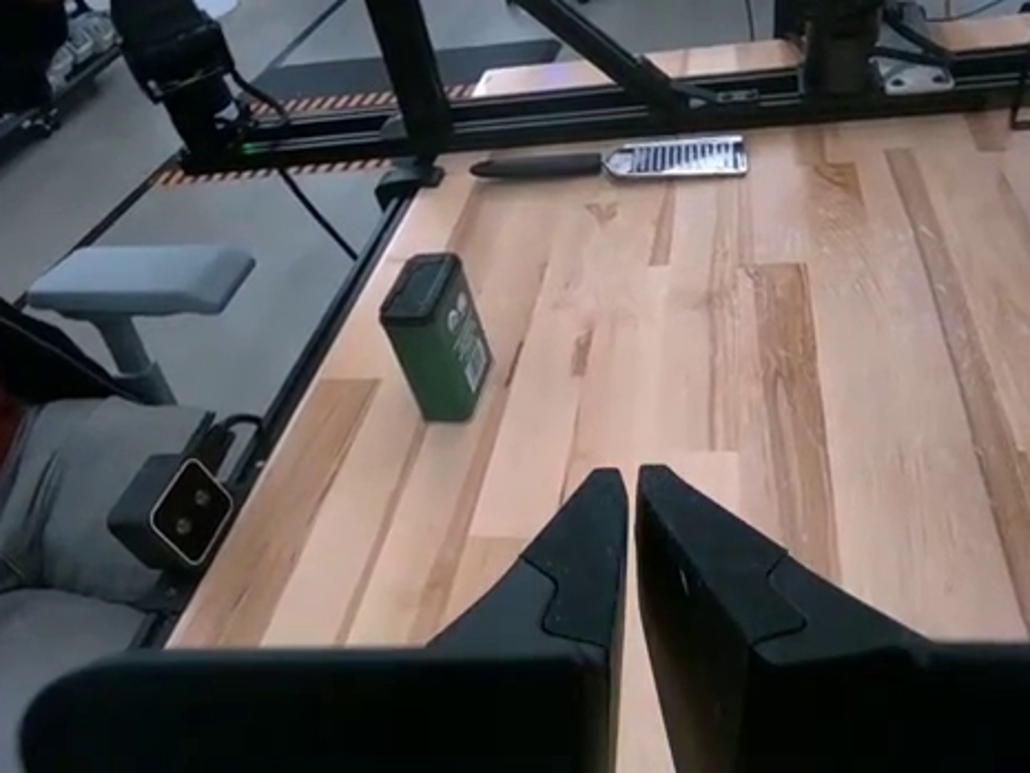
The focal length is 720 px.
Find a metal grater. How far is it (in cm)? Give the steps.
Position in the image: (709, 156)
Opposite edges: (605, 163), (744, 154)
Size in the image = √((744 - 605)² + (163 - 154)²) = 139 px
True size ≈ 11.3 cm
Distance from the camera = focal length × true size / size in the image = 720 × 11.3 / 139 = 58.5 cm
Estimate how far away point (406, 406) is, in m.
0.443
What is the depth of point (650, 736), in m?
0.284
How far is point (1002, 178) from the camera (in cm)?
50.3
